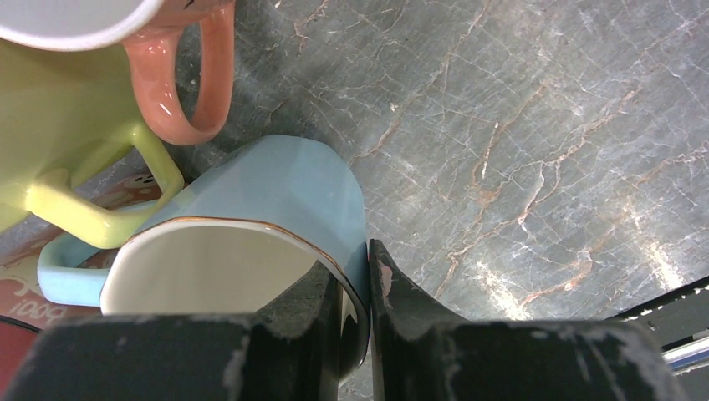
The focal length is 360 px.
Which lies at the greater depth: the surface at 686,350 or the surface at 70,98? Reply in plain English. Of the surface at 686,350 and the surface at 70,98, the more distant from the viewpoint is the surface at 686,350.
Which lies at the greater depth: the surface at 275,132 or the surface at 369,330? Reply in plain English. Of the surface at 275,132 and the surface at 369,330, the more distant from the viewpoint is the surface at 275,132.
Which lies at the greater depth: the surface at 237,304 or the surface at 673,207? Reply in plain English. Of the surface at 237,304 and the surface at 673,207, the more distant from the viewpoint is the surface at 673,207.
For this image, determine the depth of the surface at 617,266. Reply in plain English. In this image, the depth of the surface at 617,266 is roughly 0.231 m.
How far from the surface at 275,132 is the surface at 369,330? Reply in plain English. The vector from the surface at 369,330 to the surface at 275,132 has a length of 0.132 m.
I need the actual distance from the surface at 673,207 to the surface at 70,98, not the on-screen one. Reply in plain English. The distance from the surface at 673,207 to the surface at 70,98 is 0.299 m.
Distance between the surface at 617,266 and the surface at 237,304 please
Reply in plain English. The direct distance between the surface at 617,266 and the surface at 237,304 works out to 0.232 m.
